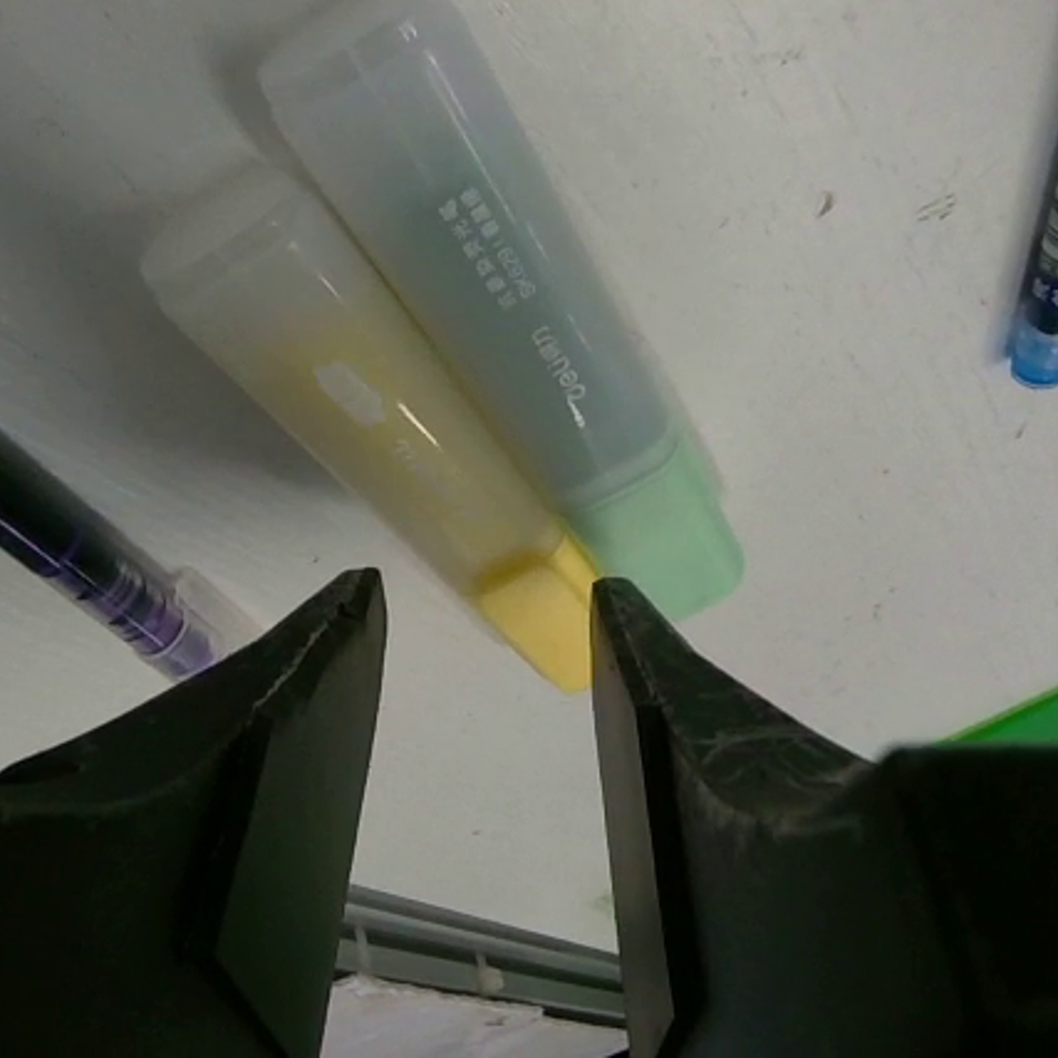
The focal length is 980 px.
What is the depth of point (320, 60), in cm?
10.7
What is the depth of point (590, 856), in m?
0.289
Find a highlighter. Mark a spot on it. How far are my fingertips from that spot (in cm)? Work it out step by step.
Where the fingertips would meet: at (481, 582), depth ≈ 14.9 cm
Highlighter: at (382, 92), depth ≈ 11.0 cm
Forward = object depth - fingertip depth = 11.0 - 14.9 = -3.9 cm
Right of the fingertips ≈ -1.0 cm
Down from the fingertips ≈ -6.0 cm
Straight-line distance = √(forward² + right² + down²) = √((-3.9)² + (-1.0)² + (-6.0)²) = 7.2 cm
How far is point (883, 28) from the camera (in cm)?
12.4
